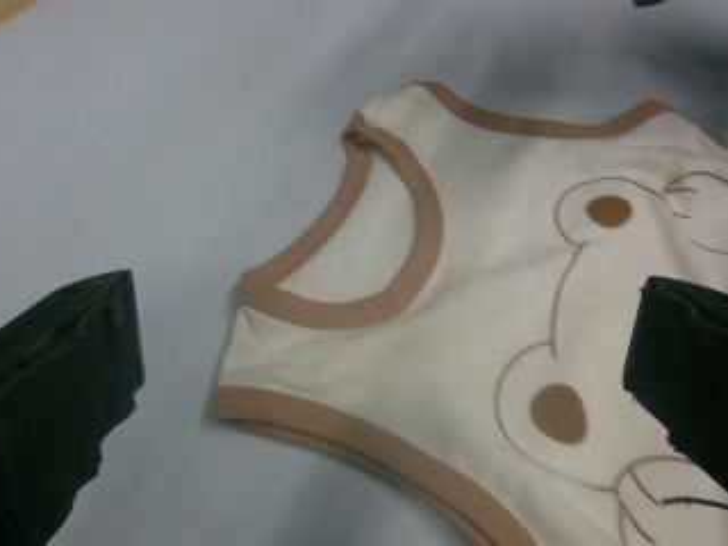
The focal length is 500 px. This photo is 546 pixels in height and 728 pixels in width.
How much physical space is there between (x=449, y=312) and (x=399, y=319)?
22 millimetres

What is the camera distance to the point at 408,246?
23.1 cm

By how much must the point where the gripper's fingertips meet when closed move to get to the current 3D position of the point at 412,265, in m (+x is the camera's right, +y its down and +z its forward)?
(0.018, -0.006, 0.114)

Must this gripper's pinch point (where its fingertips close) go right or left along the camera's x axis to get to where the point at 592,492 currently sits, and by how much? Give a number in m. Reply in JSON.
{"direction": "right", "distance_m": 0.079}

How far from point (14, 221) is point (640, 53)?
0.38 m

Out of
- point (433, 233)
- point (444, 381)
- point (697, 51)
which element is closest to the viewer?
point (444, 381)

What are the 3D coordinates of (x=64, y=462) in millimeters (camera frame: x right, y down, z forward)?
(-41, 26, 65)

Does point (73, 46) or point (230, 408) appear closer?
point (230, 408)

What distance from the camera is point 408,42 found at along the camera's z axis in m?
0.32

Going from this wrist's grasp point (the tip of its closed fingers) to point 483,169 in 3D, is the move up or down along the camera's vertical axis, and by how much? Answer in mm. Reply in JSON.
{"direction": "up", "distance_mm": 56}

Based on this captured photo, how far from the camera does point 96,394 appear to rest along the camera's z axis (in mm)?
71

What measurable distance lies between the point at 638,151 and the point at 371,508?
0.23 meters

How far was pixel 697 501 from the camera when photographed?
186mm

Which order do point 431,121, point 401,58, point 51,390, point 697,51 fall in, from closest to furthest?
point 51,390, point 431,121, point 401,58, point 697,51

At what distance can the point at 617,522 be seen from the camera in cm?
18.0

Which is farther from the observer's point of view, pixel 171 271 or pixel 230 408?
pixel 171 271

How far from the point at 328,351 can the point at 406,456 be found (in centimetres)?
5.0

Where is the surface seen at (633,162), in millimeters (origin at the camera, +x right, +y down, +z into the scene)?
(145, -60, 274)

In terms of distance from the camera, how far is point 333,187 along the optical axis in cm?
24.5

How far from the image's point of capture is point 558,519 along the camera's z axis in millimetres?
177

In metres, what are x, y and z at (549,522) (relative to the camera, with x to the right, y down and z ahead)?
(0.065, 0.088, 0.177)

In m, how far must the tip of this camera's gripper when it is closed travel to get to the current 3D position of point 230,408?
0.10

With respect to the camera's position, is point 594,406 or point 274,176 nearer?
point 594,406

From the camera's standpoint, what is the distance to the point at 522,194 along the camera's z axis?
25.5 cm

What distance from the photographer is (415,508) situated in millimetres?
174

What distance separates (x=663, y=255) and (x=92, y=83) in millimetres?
313

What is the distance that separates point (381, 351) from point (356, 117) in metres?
0.14
